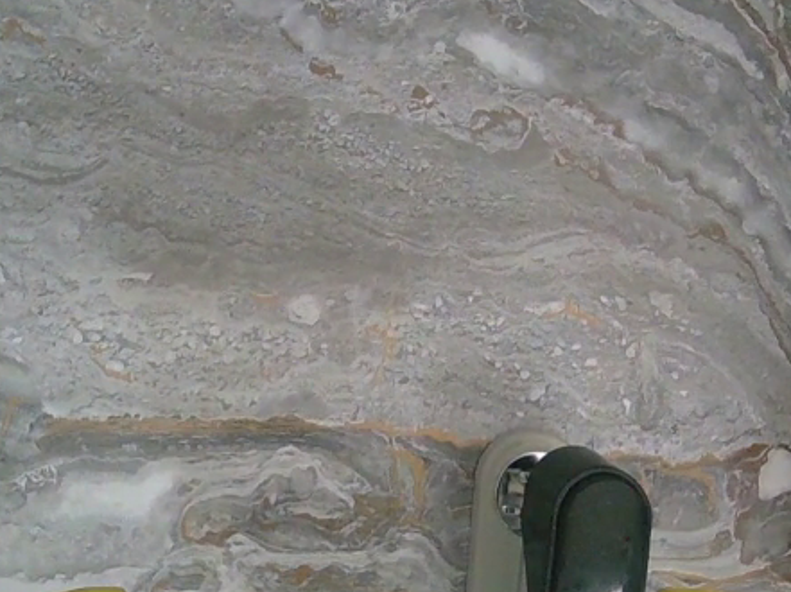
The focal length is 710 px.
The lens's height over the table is 9.0 inches.
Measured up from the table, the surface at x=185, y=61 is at 0.0 inches.
